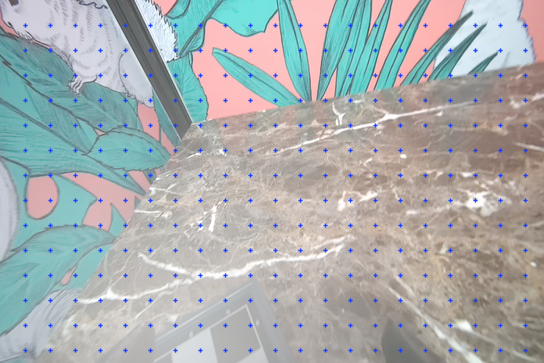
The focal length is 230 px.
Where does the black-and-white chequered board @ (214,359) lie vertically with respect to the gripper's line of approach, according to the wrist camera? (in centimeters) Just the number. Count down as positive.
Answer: 5.7
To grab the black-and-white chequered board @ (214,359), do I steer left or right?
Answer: left
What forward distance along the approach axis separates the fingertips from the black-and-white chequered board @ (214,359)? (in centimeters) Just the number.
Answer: 2.6
